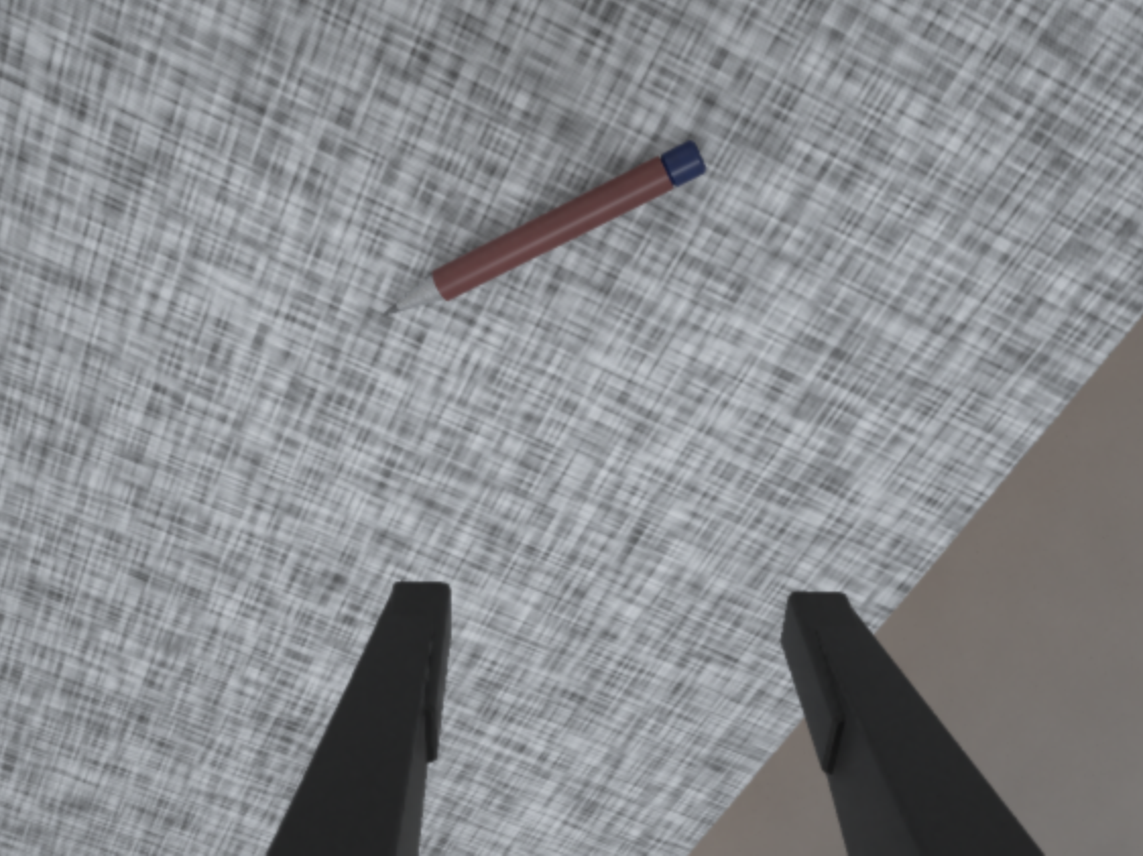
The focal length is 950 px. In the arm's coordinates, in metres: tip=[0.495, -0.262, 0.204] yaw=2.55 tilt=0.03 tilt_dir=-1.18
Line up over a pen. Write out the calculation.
Pen: pixel (558, 226)
Spot straight below the gripper: (589, 260)
Offset right in the picture ≈ -0.009 m
Offset up in the picture ≈ 0.013 m
Picture right, in the arm's axes = (cos(yaw), sin(yaw)) = (cos(2.55), sin(2.55)) = (-0.830, 0.558)
Picture up, in the arm's axes = (-sin(yaw), cos(yaw)) = (-0.558, -0.830)
Move = offset right × picture right + offset up × picture up = -0.009 × (-0.830, 0.558) + 0.013 × (-0.558, -0.830) = (0.000, -0.016) m
New position = tip + move = (0.495, -0.262) + (0.000, -0.016) = (0.495, -0.278) m
Length of the move = √(0.000² + (-0.016)²) = 0.016 m
Lined up before moving (within 0.02 m)? 0.016 < 0.02, so yes
